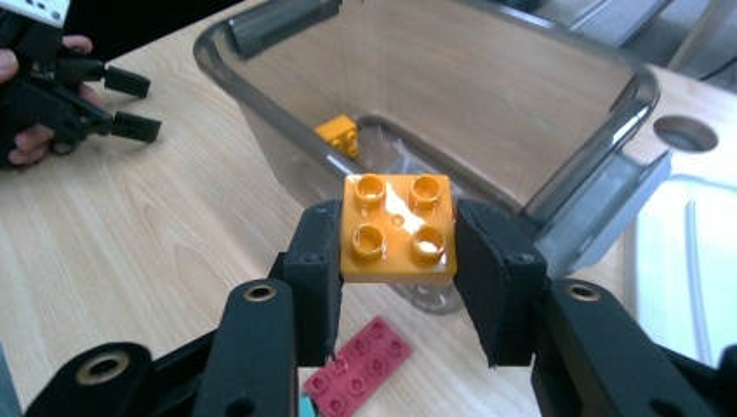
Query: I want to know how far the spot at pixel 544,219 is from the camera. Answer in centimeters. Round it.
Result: ~14cm
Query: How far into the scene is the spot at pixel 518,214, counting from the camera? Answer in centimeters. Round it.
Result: ~14cm
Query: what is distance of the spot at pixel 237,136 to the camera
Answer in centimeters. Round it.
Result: ~37cm
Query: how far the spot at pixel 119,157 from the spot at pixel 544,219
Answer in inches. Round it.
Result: ~15in
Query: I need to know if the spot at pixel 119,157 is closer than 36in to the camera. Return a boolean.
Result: true
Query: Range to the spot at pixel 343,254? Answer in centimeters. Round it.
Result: ~10cm
